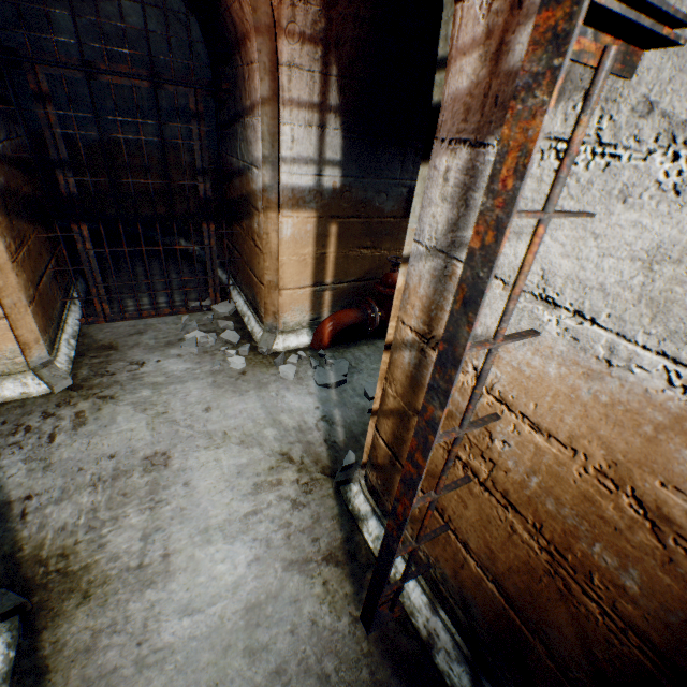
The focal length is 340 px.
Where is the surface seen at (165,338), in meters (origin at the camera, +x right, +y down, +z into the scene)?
(-1.77, -0.05, 3.41)

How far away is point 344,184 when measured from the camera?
2969 mm

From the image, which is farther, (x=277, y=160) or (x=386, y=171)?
(x=386, y=171)

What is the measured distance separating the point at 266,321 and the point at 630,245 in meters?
3.00

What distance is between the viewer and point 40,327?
2.60 metres

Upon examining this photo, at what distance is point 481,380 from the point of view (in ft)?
2.97

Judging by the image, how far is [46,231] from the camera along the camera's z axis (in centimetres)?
322

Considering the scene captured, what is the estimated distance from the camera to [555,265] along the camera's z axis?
0.85 metres

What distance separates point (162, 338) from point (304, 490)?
222cm

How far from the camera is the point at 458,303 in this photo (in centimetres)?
74

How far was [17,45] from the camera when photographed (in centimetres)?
473

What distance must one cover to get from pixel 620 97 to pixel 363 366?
279cm

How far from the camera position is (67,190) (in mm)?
2889

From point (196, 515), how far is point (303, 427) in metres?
0.90

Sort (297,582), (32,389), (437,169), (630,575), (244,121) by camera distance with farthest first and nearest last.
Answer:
(244,121) → (32,389) → (297,582) → (437,169) → (630,575)

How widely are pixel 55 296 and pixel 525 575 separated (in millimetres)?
3937

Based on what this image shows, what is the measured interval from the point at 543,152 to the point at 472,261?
40 cm

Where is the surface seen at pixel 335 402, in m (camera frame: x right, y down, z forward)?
(-0.07, 0.49, 2.88)

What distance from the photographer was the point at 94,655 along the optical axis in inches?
55.3

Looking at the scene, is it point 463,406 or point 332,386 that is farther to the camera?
point 332,386

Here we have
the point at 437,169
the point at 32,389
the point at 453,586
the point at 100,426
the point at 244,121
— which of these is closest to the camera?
the point at 437,169

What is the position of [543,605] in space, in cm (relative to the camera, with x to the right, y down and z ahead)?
(61, 80, 105)

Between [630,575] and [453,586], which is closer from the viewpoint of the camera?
[630,575]
